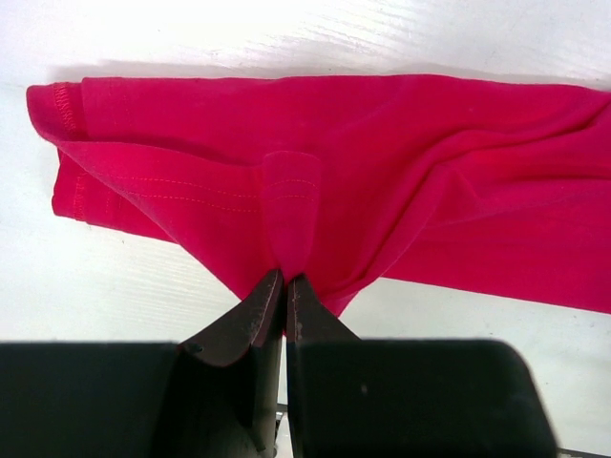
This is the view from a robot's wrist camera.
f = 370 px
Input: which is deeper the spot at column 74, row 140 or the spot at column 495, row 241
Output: The spot at column 495, row 241.
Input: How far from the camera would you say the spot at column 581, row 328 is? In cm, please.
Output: 30.2cm.
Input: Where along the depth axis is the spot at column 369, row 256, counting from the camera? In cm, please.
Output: 23.7cm.
